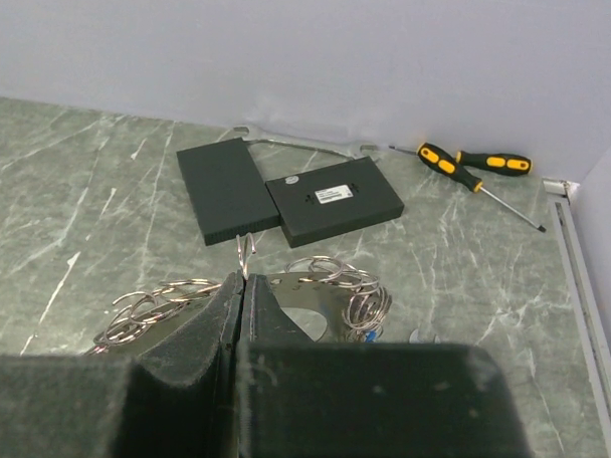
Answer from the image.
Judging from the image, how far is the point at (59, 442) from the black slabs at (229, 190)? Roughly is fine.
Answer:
56 centimetres
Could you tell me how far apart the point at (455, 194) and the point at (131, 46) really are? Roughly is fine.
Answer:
51 centimetres
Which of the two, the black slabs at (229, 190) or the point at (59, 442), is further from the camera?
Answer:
the black slabs at (229, 190)
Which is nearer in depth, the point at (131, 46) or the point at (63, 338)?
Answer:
the point at (63, 338)
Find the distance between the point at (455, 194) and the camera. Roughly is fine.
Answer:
64 centimetres
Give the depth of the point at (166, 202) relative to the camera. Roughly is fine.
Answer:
59 centimetres
